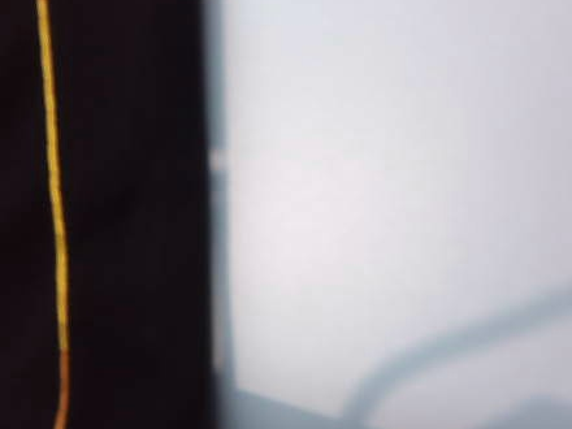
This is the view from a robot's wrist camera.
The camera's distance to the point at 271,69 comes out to 4 in.
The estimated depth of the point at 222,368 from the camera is 5 in.
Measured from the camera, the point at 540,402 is 4 in away.
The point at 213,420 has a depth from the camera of 5 in.
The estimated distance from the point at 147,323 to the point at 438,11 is 3 in.
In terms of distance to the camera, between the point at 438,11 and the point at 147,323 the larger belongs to the point at 147,323.
